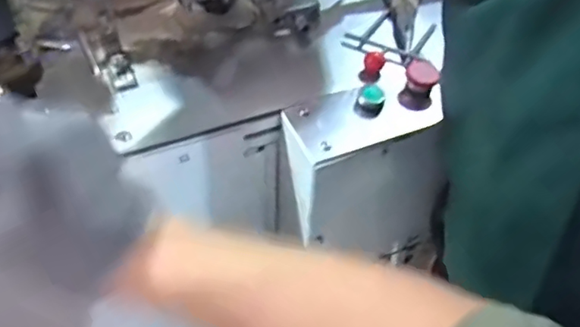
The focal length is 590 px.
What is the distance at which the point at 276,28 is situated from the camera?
680mm

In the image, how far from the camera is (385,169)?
74.6 centimetres

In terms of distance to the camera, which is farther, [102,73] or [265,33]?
[265,33]

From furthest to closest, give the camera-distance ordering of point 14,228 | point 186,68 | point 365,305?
point 186,68 → point 365,305 → point 14,228

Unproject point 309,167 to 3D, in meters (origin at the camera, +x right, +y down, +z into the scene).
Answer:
(0.019, 0.003, 0.565)

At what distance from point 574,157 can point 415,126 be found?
10.99 inches

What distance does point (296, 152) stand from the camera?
589 mm

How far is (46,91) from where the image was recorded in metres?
0.576

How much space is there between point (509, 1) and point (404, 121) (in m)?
0.279

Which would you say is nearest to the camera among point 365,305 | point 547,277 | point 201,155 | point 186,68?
point 365,305

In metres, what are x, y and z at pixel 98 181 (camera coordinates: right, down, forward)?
(-0.097, 0.009, 0.305)

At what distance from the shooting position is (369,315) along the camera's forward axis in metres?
0.318

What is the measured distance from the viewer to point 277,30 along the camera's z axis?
0.679m

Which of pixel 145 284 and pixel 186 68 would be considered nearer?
pixel 145 284

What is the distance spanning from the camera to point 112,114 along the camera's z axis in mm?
576

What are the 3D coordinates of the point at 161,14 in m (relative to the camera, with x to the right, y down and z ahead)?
(-0.150, -0.175, 0.688)

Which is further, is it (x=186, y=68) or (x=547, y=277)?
(x=186, y=68)

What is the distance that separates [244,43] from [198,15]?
6.6 centimetres

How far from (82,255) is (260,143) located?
1.101 feet

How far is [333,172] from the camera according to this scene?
2.558 ft

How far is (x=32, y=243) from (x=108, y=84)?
344 mm

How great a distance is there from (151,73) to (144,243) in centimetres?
34.3

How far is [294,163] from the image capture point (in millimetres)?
603
